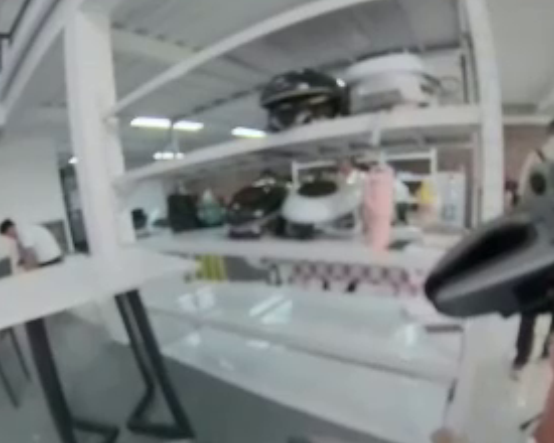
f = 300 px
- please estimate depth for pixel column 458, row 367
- 0.830 m
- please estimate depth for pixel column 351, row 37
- 1.189 m
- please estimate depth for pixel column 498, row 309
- 0.172 m
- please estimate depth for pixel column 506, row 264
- 0.175 m
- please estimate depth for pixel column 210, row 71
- 1.405 m
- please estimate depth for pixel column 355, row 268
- 2.088 m
